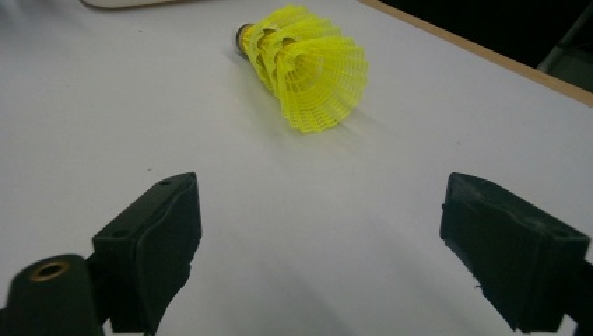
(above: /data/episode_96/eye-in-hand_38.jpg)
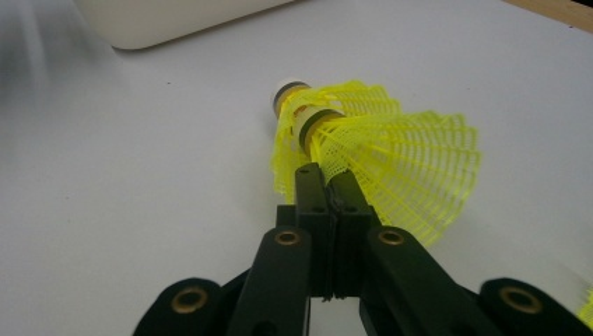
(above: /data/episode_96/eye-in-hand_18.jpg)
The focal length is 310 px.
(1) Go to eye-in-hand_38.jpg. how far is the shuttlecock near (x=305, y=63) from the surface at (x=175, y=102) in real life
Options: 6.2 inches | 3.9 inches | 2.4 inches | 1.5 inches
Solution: 3.9 inches
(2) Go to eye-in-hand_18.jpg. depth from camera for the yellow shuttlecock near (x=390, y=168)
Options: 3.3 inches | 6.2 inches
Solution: 6.2 inches
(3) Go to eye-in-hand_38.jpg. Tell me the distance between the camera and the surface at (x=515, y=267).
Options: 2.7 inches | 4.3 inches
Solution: 2.7 inches
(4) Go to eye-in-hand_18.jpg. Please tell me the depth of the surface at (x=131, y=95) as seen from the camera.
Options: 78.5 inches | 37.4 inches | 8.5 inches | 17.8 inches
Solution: 8.5 inches
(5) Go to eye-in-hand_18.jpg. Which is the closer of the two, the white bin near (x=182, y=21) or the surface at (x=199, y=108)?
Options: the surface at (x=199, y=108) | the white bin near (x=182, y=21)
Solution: the surface at (x=199, y=108)
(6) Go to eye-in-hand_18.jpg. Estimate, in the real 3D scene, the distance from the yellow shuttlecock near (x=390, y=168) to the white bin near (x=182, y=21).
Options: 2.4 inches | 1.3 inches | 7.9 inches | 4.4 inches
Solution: 7.9 inches
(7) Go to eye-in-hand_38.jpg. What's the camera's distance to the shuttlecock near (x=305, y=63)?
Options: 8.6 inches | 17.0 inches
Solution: 8.6 inches
